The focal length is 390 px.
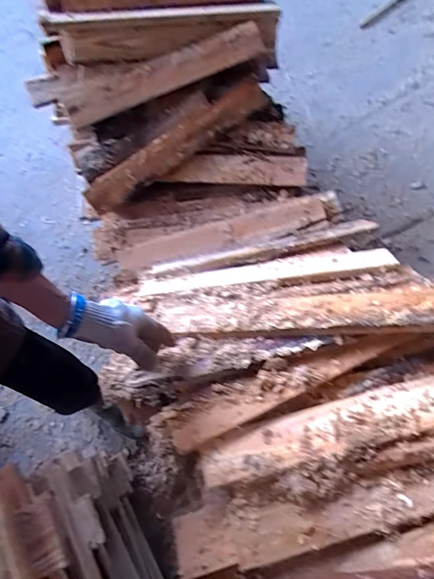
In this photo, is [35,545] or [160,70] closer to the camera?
[35,545]

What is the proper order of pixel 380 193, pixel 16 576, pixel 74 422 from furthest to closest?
pixel 380 193
pixel 74 422
pixel 16 576

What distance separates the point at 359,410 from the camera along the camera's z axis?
0.557m

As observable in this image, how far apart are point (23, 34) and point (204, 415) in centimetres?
173.7

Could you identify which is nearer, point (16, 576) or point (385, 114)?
point (16, 576)

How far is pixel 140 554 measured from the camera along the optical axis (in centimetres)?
72.3

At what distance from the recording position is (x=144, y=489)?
965mm

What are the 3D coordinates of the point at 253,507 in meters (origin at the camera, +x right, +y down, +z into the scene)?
(0.049, 0.289, 0.515)

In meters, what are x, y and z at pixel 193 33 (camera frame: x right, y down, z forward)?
(-0.057, -0.627, 0.950)

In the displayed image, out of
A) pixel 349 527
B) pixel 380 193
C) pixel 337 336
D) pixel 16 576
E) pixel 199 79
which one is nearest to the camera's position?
pixel 16 576

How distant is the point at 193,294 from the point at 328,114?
101.0 cm

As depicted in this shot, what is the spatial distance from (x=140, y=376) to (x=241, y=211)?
0.518 m

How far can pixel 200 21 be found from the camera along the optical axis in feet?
3.134

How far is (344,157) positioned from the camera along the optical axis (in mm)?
1296

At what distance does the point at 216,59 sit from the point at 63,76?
0.442 metres

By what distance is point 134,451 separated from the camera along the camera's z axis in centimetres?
100.4

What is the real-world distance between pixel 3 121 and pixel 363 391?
1.566 meters

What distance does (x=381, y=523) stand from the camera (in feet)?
1.600

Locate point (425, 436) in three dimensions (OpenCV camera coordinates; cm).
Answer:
(28.0, 19.7, 52.2)

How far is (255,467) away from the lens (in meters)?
0.526

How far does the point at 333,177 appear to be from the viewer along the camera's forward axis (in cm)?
129.1

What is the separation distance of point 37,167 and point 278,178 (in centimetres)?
90.1

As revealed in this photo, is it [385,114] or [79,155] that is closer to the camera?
[79,155]
